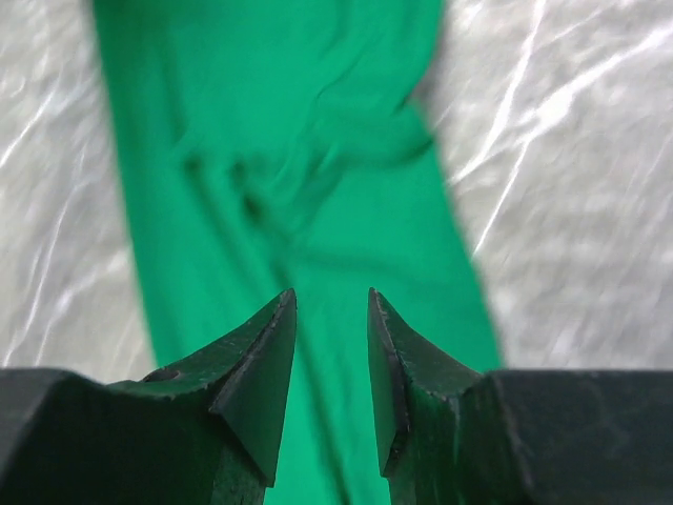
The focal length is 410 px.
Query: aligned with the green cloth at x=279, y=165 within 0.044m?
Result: No
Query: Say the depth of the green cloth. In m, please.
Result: Roughly 0.276m
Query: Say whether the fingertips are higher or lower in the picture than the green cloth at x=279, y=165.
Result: Lower
